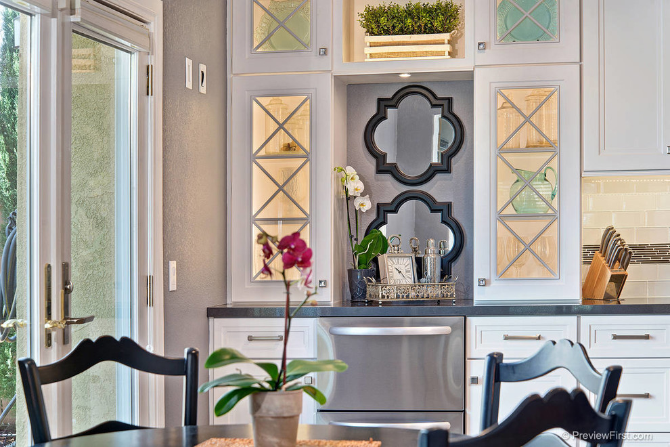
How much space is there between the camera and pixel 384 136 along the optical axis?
12.5 feet

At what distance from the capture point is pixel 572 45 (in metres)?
3.28

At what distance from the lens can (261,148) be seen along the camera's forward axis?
3.44m

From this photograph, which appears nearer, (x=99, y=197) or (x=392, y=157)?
(x=99, y=197)

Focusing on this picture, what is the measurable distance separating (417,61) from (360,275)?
109 centimetres

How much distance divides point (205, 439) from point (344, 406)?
5.33ft

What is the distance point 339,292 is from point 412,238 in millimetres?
489

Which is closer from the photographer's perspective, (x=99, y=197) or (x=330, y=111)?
(x=99, y=197)

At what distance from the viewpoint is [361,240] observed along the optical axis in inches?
150

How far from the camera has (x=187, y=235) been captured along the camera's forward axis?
3037mm

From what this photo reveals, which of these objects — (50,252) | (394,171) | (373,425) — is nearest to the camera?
(50,252)

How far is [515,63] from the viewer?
331 centimetres

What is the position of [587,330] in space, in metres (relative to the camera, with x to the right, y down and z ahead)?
(1.11, 0.47, 3.11)

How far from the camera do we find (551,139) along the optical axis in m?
3.30

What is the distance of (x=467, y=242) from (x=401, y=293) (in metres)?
0.55

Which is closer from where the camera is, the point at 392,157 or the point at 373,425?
the point at 373,425

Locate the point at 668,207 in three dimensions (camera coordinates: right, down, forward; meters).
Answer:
(1.72, -0.08, 3.65)

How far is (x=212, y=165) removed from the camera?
130 inches

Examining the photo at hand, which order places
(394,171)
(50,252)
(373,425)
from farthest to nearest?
(394,171), (373,425), (50,252)

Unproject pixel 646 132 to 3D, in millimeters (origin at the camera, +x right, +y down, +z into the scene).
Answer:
(1440, -421, 3279)

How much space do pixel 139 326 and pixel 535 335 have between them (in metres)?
1.68

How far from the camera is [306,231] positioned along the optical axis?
341cm

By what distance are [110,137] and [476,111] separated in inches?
66.5
